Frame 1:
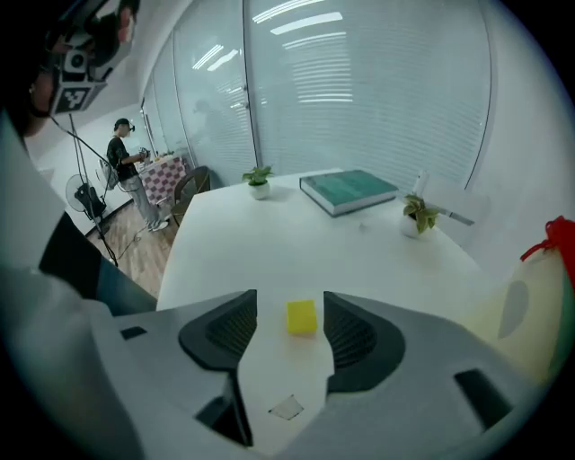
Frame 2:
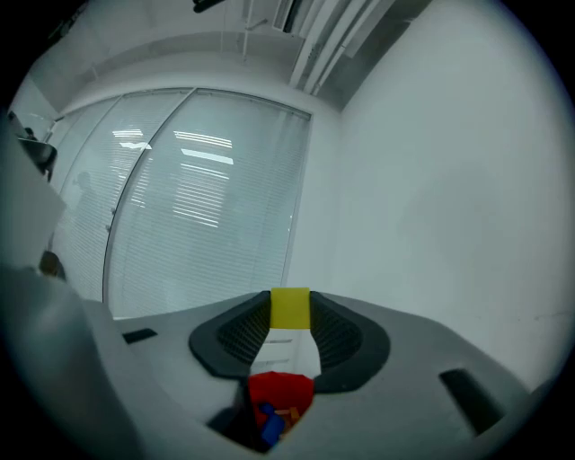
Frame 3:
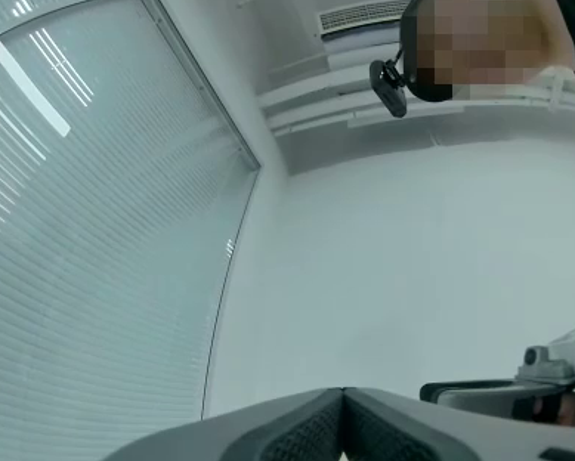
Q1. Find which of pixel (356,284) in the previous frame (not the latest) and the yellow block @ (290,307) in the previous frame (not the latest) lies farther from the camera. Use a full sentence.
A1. From the camera's viewpoint, the farther of pixel (356,284) in the previous frame (not the latest) and the yellow block @ (290,307) in the previous frame (not the latest) is pixel (356,284) in the previous frame (not the latest).

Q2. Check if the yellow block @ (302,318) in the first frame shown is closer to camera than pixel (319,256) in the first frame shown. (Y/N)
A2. Y

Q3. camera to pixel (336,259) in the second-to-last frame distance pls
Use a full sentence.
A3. Pixel (336,259) in the second-to-last frame lies at roughly 29.4 in from the camera.

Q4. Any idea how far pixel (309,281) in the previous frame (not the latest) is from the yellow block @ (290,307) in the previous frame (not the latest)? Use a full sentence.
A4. The straight-line distance between pixel (309,281) in the previous frame (not the latest) and the yellow block @ (290,307) in the previous frame (not the latest) is 25.4 in.

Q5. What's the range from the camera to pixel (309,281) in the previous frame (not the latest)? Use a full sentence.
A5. The camera sees pixel (309,281) in the previous frame (not the latest) at a depth of 27.4 in.

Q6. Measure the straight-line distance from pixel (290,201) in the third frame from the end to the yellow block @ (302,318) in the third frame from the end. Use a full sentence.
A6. In the real scene, pixel (290,201) in the third frame from the end and the yellow block @ (302,318) in the third frame from the end are separated by 11.0 in, point to point.

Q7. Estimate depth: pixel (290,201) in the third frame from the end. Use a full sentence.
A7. Pixel (290,201) in the third frame from the end appears at a camera distance of 13.8 in.

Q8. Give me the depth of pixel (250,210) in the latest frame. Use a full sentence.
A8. As far as I can tell, pixel (250,210) in the latest frame is 47.4 in from the camera.

